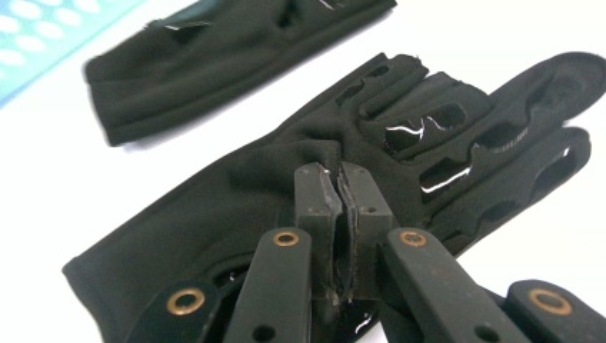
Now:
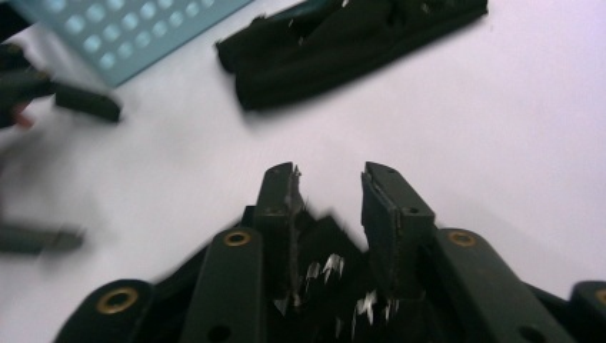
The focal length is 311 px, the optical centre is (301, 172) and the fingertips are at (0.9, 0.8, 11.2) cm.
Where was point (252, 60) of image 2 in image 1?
[126, 80]
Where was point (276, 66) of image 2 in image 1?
[152, 85]
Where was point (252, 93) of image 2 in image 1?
[123, 122]
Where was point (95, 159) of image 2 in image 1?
out of view
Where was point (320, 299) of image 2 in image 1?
out of view
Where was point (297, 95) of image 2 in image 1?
[176, 118]
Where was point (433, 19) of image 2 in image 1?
[334, 16]
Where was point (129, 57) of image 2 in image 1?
out of view
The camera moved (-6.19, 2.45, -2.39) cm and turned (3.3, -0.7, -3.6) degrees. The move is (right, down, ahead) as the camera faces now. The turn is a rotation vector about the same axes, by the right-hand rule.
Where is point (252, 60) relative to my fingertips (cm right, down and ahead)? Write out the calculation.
Match in image 1: (126, 80)
Lens distortion: small
Corrected for the turn = (126, 80) rotated by (-3.3, 0.7, 3.6) degrees = (139, 89)
Shift in x = 139 − 252 = -113 px
Pixels from centre = 139 − 301 = -162 px
Depth = (focal length × move right − pixels from centre × move ahead) ÷ shift = (311 × (-6.19) − (-162) × (-2.39)) ÷ (-113) = (-1925.09 − 387.18) ÷ (-113) = -2312.27 ÷ (-113) = 20.5 cm
Right of the camera = (x − centre x) × depth ÷ focal length = (252 − 301) × 20.5 ÷ 311 = -3.2 cm
Down from the camera = (y − centre y) × depth ÷ focal length = (60 − 172) × 20.5 ÷ 311 = -7.4 cm
From the fingertips = (right, down, depth) − fingertips = (-3.2, -7.4, 20.5) − (0.9, 0.8, 11.2) = (-4.1, -8.2, 9.3) cm
Would closing now pinch that exact spot? no
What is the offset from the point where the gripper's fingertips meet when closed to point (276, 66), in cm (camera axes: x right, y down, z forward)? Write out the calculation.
Match in image 1: (152, 85)
Lens distortion: small
Corrected for the turn = (152, 85) rotated by (-3.3, 0.7, 3.6) degrees = (164, 96)
Shift in x = 164 − 276 = -112 px
Pixels from centre = 164 − 301 = -137 px
Depth = (focal length × move right − pixels from centre × move ahead) ÷ shift = (311 × (-6.19) − (-137) × (-2.39)) ÷ (-112) = (-1925.09 − 327.43) ÷ (-112) = -2252.52 ÷ (-112) = 20.1 cm
Right of the camera = (x − centre x) × depth ÷ focal length = (276 − 301) × 20.1 ÷ 311 = -1.6 cm
Down from the camera = (y − centre y) × depth ÷ focal length = (66 − 172) × 20.1 ÷ 311 = -6.9 cm
From the fingertips = (right, down, depth) − fingertips = (-1.6, -6.9, 20.1) − (0.9, 0.8, 11.2) = (-2.5, -7.7, 8.9) cm
Would closing now pinch that exact spot? no
